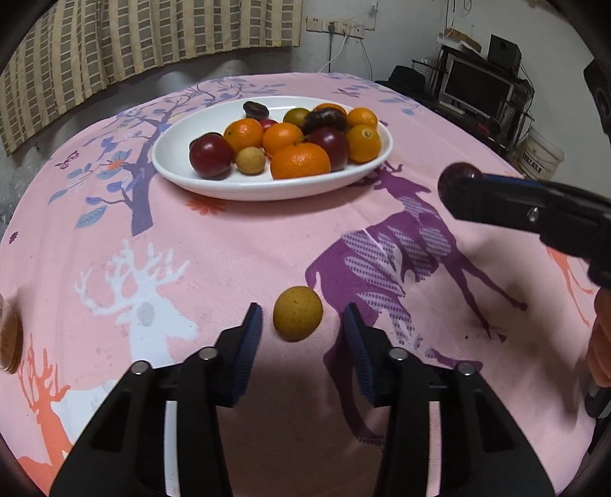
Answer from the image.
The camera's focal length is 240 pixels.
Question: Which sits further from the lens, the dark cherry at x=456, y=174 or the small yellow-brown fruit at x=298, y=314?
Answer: The small yellow-brown fruit

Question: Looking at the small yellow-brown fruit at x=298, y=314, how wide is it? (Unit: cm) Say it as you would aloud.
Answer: Three centimetres

